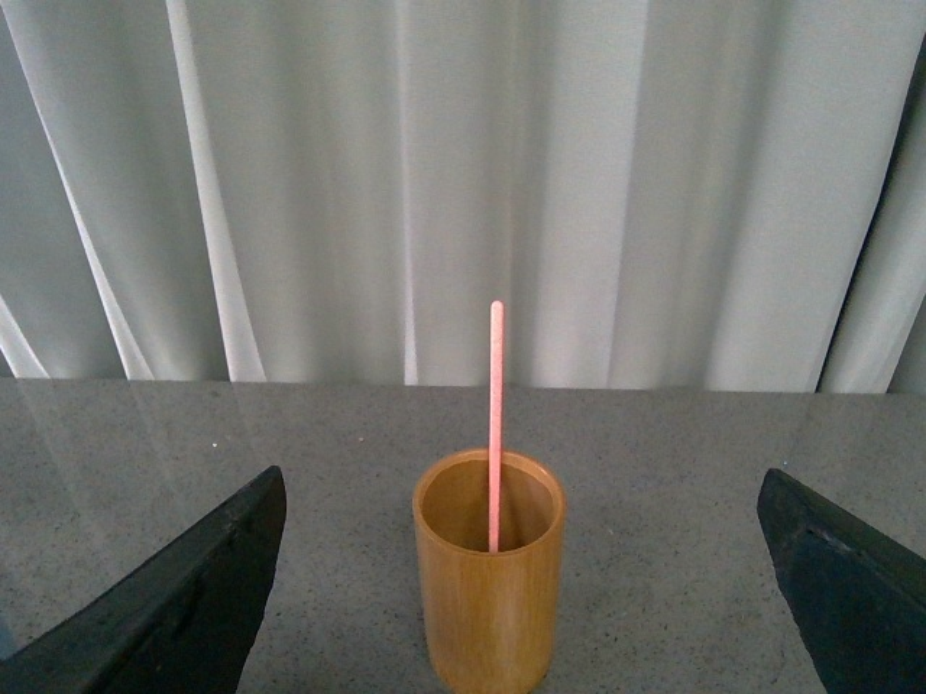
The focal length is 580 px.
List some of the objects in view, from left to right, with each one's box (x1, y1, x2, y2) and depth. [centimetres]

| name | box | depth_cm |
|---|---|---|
| white curtain | [0, 0, 926, 392] | 54.9 |
| brown wooden cup | [412, 448, 566, 694] | 30.3 |
| pink stick | [489, 301, 505, 552] | 33.7 |

